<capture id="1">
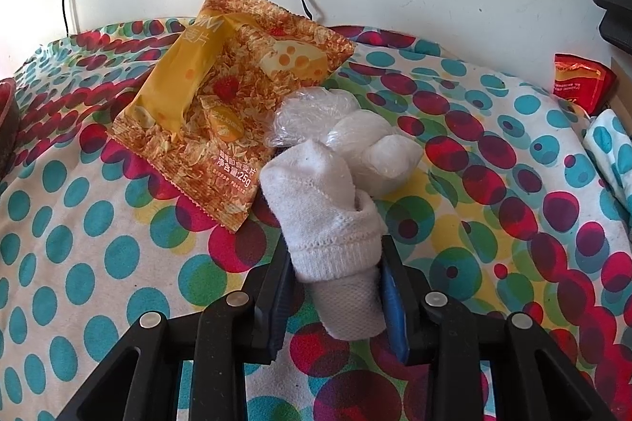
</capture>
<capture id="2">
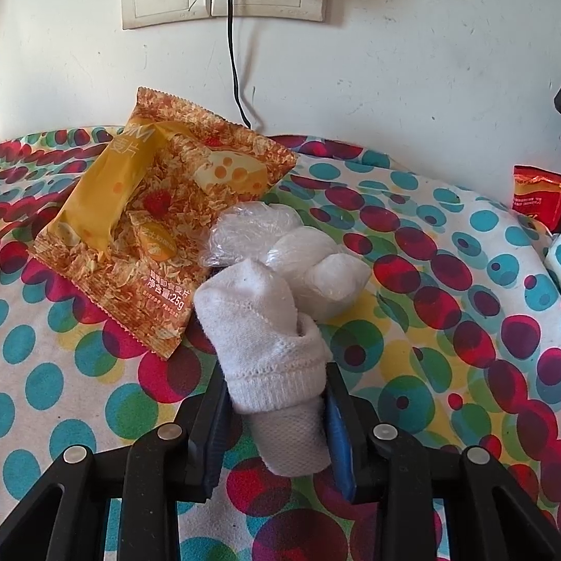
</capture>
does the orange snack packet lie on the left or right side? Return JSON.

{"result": "left"}

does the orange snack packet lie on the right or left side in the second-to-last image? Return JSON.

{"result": "left"}

